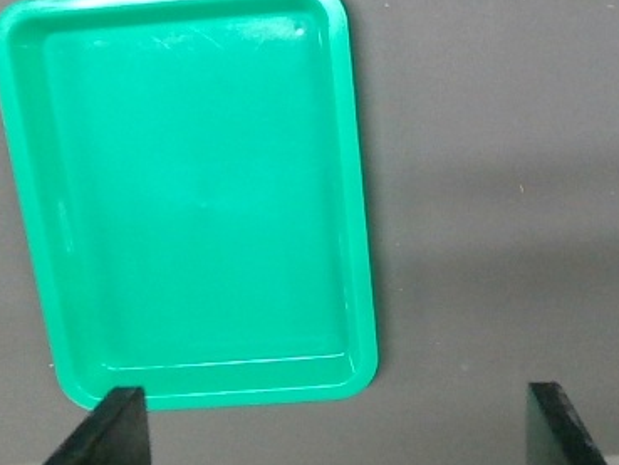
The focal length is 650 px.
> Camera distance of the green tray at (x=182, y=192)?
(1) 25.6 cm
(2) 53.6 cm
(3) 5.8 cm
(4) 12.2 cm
(2)
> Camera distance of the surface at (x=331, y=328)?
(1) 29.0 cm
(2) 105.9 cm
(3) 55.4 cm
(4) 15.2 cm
(3)
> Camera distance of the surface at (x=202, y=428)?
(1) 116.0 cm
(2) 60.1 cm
(2)
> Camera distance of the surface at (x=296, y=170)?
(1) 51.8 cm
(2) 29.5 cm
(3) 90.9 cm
(1)
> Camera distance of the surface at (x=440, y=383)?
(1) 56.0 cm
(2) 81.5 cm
(1)
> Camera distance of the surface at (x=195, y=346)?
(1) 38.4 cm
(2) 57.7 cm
(2)
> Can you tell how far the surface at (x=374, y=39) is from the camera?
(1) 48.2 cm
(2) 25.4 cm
(1)
